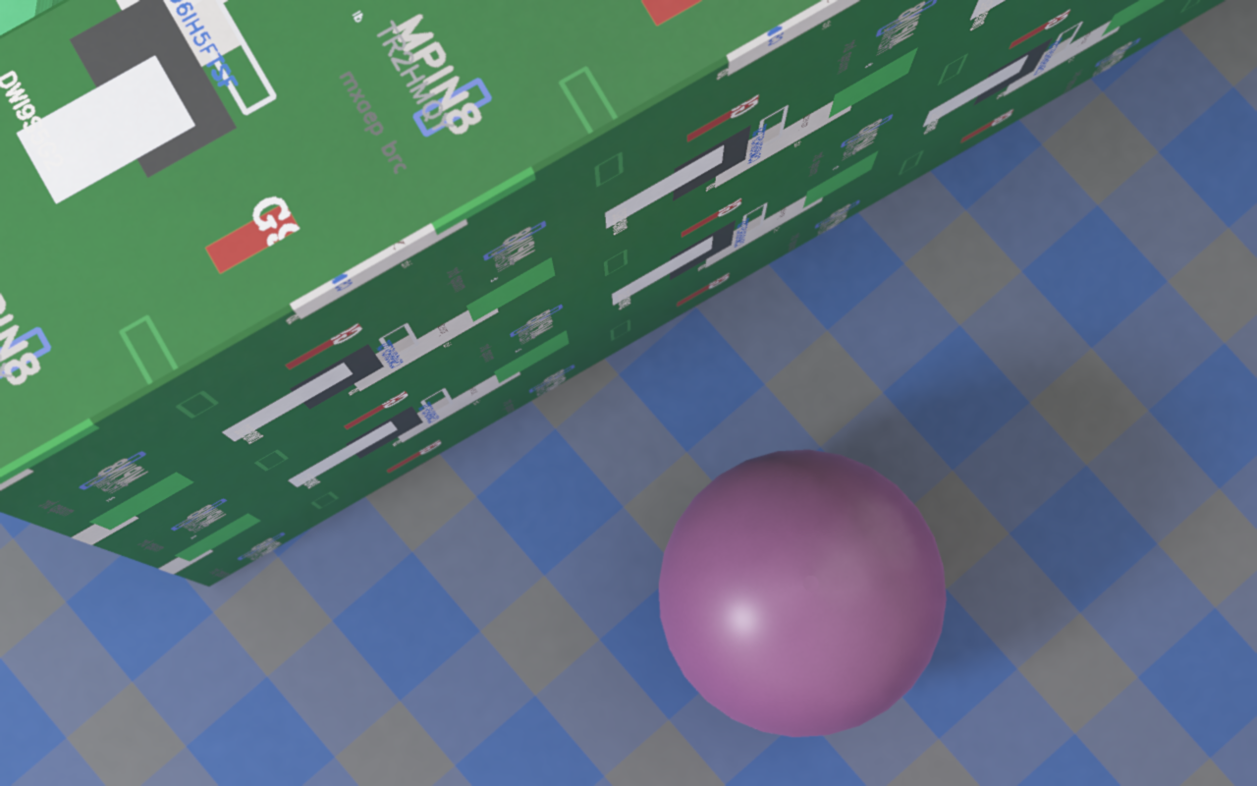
Camera distance of the ball at pixel (801,592), in inches?
17.7
Determine the distance from the surface at (871,128) to the ball at pixel (801,592). I need it in inches.
3.4
the surface at (1251,122) further than 40 inches from cam
Answer yes or no.
No.
The surface at (503,363) is how far from the camera, in inches?
17.8
At what distance from the camera does the surface at (350,443) appear, in inches?
17.4
